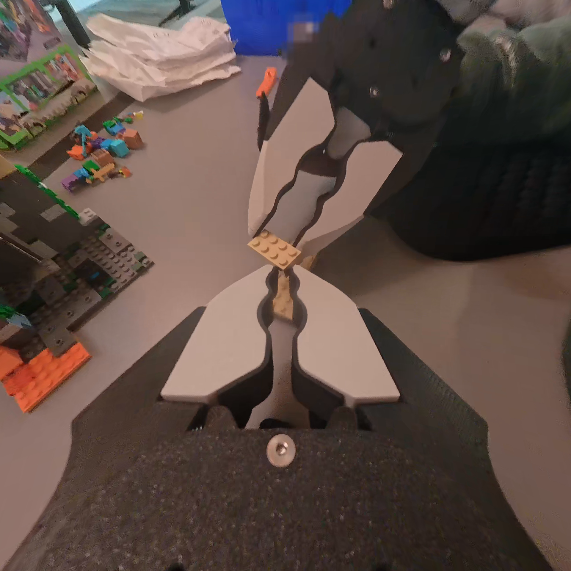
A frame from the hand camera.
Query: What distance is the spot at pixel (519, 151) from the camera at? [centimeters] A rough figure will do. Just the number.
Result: 22
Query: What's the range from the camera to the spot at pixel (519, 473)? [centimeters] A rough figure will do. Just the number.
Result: 13
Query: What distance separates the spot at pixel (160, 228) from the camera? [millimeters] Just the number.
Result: 240
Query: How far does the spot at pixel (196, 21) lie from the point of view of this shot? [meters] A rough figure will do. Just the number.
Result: 0.41
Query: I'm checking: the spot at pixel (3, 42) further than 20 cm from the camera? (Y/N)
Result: Y
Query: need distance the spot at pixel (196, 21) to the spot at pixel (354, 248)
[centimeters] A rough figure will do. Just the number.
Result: 51
